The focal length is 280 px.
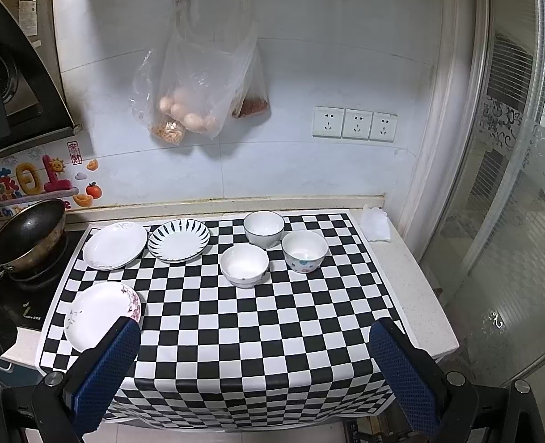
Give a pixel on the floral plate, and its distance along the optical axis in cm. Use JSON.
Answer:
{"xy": [100, 314], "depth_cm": 52.5}

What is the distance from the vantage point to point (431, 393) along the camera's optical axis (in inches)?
2.42

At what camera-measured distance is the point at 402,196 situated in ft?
2.913

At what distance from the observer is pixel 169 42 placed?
20.21 inches

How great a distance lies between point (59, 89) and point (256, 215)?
686mm

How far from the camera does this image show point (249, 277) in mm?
619

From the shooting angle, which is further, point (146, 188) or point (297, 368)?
point (146, 188)

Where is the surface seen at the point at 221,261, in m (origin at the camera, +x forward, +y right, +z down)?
(0.621, -0.116, 0.092)

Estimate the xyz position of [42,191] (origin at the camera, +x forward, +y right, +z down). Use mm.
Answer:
(722, -814, -123)

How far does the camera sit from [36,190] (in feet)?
2.341

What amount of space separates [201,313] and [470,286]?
713 mm

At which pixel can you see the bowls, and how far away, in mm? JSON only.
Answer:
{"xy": [244, 265], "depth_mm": 641}

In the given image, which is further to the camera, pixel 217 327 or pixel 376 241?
pixel 376 241

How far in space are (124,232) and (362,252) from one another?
0.719m

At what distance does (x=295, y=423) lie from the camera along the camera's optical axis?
2.033ft

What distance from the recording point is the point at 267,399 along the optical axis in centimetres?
47.4

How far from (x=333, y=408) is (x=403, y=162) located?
76.8cm

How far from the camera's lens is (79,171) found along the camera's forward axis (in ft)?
2.344
